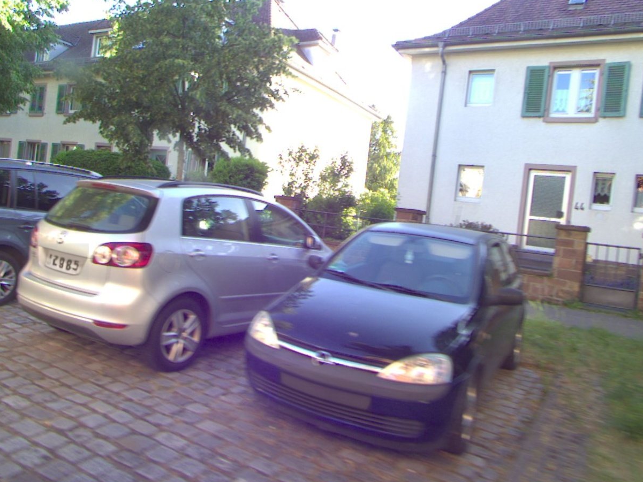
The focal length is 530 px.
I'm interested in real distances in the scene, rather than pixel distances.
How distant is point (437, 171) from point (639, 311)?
7185 millimetres

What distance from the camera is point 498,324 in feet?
13.5

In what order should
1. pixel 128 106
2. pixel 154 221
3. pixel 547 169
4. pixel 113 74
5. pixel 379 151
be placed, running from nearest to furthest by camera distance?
pixel 154 221
pixel 113 74
pixel 128 106
pixel 547 169
pixel 379 151

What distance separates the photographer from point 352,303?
146 inches

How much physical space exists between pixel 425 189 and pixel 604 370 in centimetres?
1064

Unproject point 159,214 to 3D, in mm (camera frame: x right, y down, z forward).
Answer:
(-1345, -208, 4313)

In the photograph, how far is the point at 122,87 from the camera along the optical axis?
953cm

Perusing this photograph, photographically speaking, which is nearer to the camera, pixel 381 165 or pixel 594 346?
pixel 594 346

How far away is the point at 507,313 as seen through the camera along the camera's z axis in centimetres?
460

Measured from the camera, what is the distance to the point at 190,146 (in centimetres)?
1066

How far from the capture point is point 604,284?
1292 cm

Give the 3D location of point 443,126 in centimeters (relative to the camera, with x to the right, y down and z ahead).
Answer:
(361, -330, 1586)

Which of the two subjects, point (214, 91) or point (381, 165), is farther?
point (381, 165)

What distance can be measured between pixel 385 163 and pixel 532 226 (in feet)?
78.3

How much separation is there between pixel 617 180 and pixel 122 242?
522 inches

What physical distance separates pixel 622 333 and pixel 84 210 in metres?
7.22

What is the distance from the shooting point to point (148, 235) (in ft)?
13.8

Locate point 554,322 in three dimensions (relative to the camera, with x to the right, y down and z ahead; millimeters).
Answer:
(3537, 1187, 8233)

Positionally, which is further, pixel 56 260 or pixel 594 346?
pixel 594 346

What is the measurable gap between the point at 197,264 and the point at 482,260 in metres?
2.39

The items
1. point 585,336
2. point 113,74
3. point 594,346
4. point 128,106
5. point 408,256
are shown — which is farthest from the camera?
point 128,106

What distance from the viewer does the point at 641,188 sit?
1659 centimetres

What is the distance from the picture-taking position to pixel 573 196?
1416 cm
